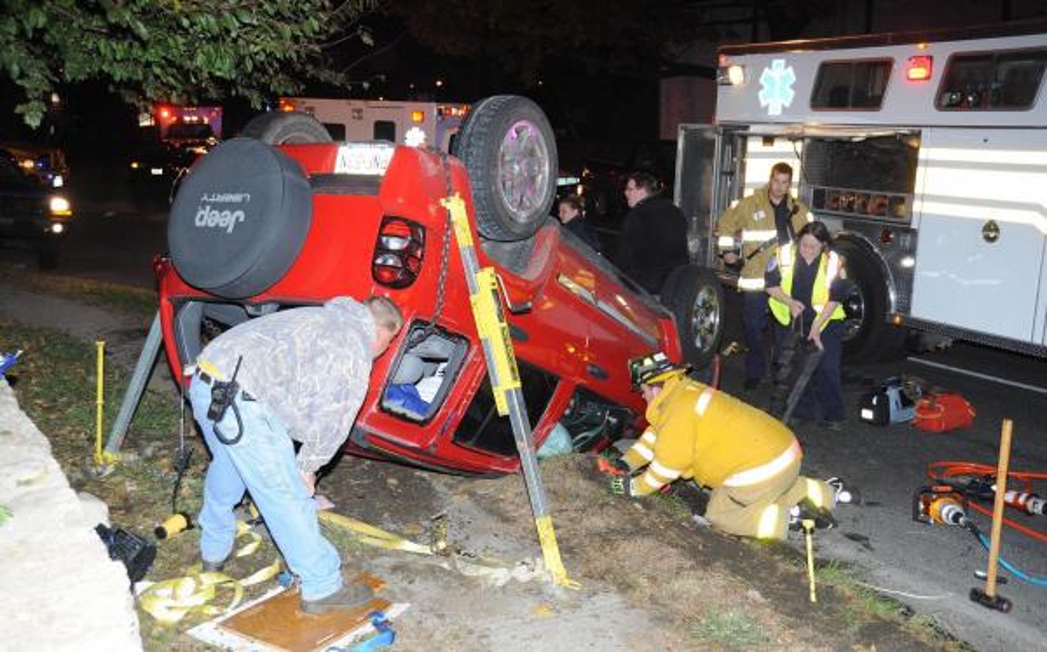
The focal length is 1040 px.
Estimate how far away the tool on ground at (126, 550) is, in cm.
402.3
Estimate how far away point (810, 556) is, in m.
4.445
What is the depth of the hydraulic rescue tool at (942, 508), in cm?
574.6
